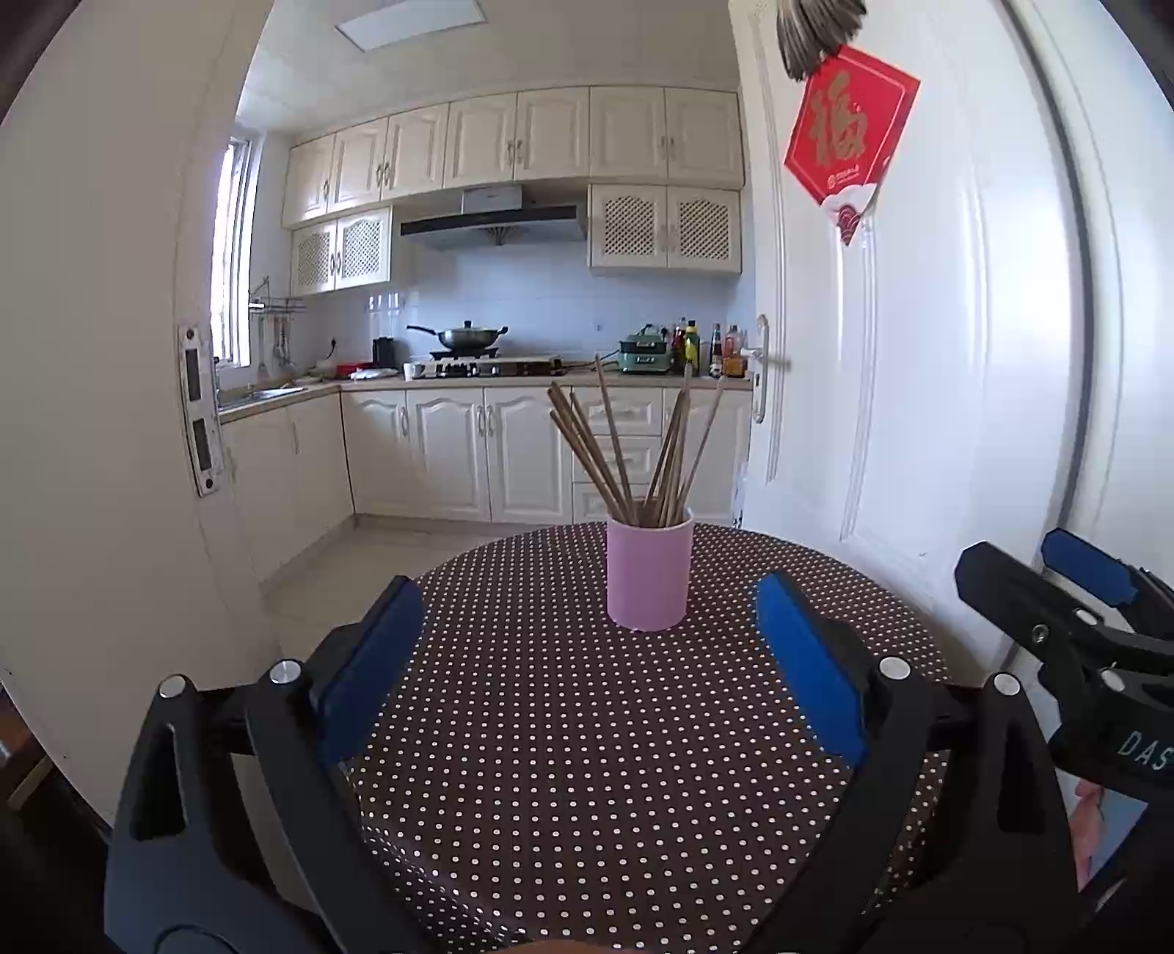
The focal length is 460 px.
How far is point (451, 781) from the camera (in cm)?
23.6
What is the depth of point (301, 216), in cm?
193.1
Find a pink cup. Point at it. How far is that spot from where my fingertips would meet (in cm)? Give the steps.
Where the fingertips would meet: at (592, 574), depth ~ 13.1 cm
Pink cup: at (646, 561), depth ~ 38.9 cm
Ahead = object depth - fingertip depth = 38.9 - 13.1 = 25.8 cm
Right of the fingertips ~ 4.6 cm
Down from the fingertips ~ 5.8 cm
Total distance = sqrt(ahead**2 + right**2 + down**2) = sqrt(25.8**2 + 4.6**2 + 5.8**2) = 26.8 cm
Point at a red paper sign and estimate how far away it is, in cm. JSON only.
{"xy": [870, 114], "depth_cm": 44.7}
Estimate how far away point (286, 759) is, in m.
0.046
